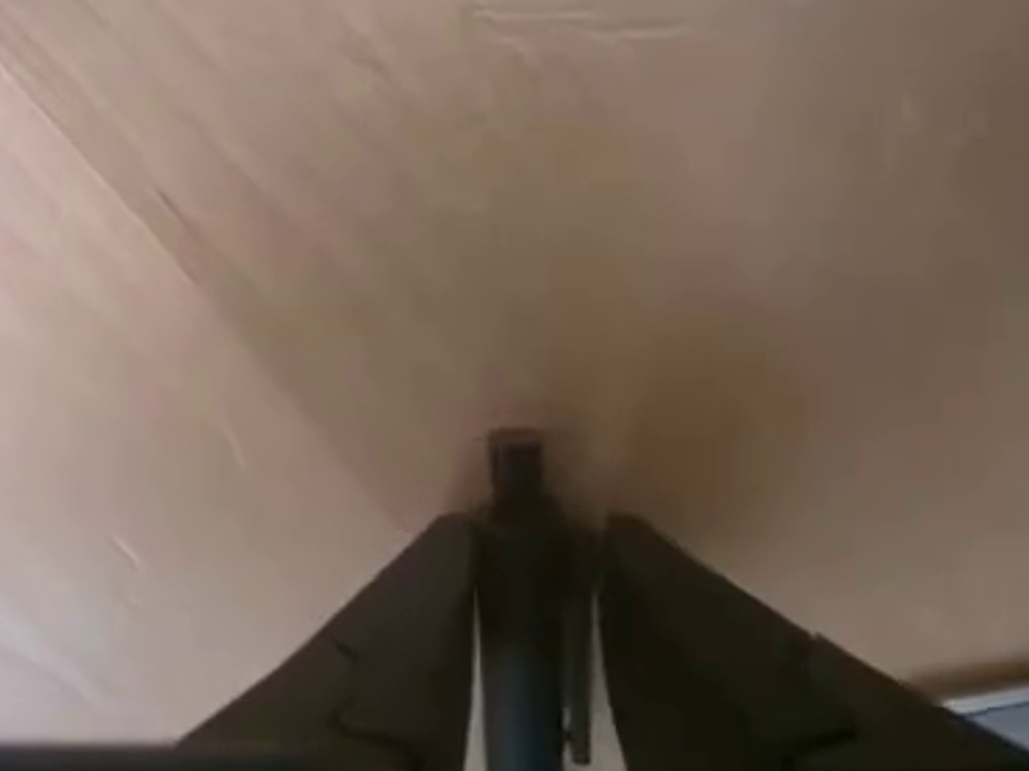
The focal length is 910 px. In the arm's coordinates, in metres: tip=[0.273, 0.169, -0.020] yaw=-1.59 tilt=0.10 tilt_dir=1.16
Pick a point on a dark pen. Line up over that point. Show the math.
Dark pen: at (520, 636)
Spot straight below the gripper: (542, 559)
Gap right in the image ≈ -0.003 m
Gap up in the image ≈ -0.001 m
Image right, in the arm's axes = (cos(yaw), sin(yaw)) = (cos(-1.59), sin(-1.59)) = (-0.019, -1.000)
Image up, in the arm's axes = (-sin(yaw), cos(yaw)) = (1.000, -0.019)
Move = gap right × image right + gap up × image up = -0.003 × (-0.019, -1.000) + (-0.001) × (1.000, -0.019) = (-0.001, 0.003) m
Goal = tip + move = (0.273, 0.169) + (-0.001, 0.003) = (0.272, 0.172) m
Length of the move = √((-0.001)² + 0.003²) = 0.003 m
Lined up to begin with (within 0.02 m)? 0.003 < 0.02, so yes
